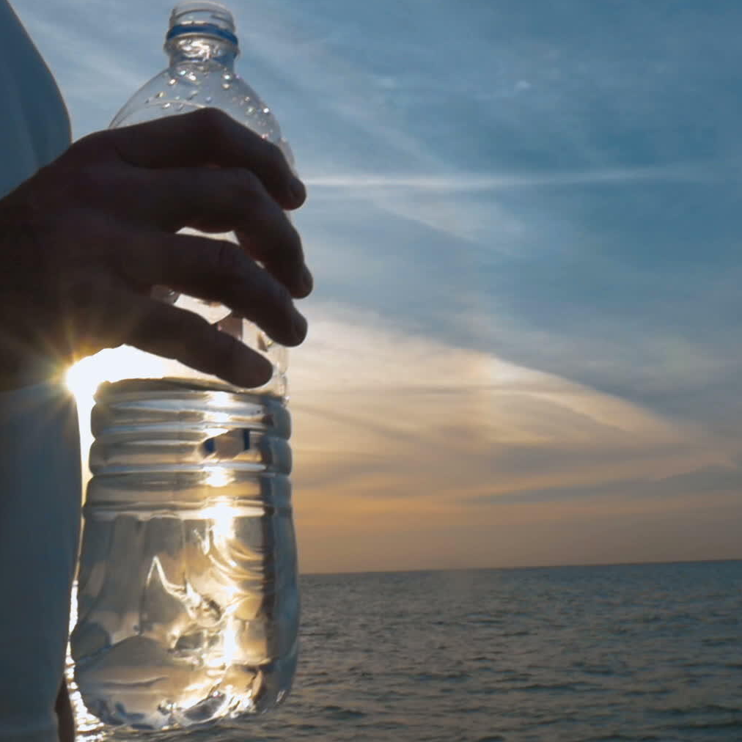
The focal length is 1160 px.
I'm about to grab the clear plastic bottle at column 190, row 487. How wide is it in m? Answer: ~0.079 metres.
Longest visible extent of the clear plastic bottle at column 190, row 487 in m? Answer: ~0.290 metres.
